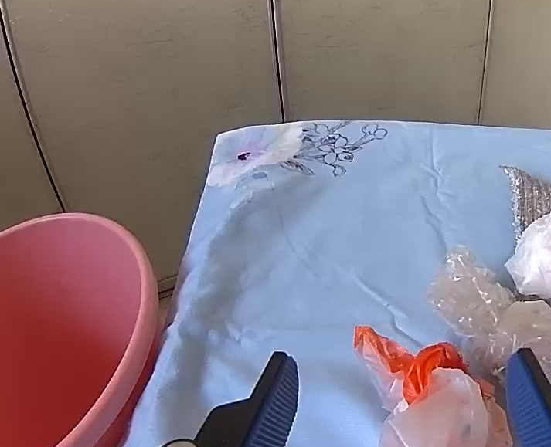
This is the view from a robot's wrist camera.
1. When you look at this picture and think about how far things are from the camera, which would you say is nearer, the spot at <465, 382> or the spot at <345, 73>?
[A] the spot at <465, 382>
[B] the spot at <345, 73>
A
2. What's the depth to the spot at <17, 292>?
[A] 155 millimetres
[B] 357 millimetres
[C] 235 millimetres
[D] 541 millimetres
B
3. need distance the spot at <465, 382> to the spot at <79, 39>
[A] 663 millimetres
[B] 1198 millimetres
[C] 367 millimetres
A
